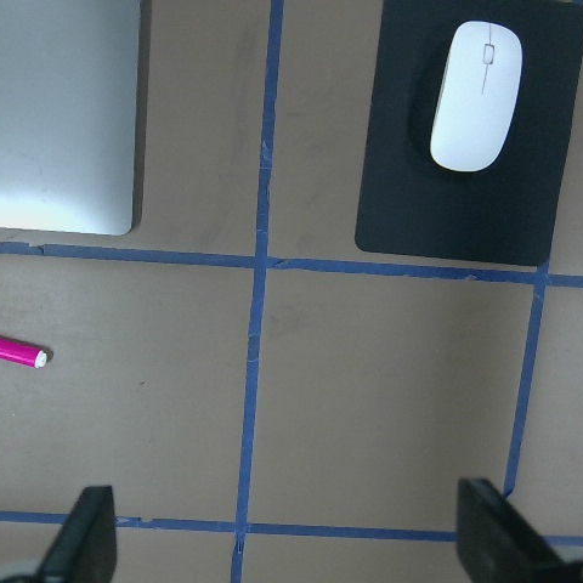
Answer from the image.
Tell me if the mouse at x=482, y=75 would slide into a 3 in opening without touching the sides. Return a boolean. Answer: true
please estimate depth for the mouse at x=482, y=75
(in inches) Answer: Depth: 16.7 in.
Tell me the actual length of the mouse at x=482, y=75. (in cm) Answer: Roughly 11.2 cm.
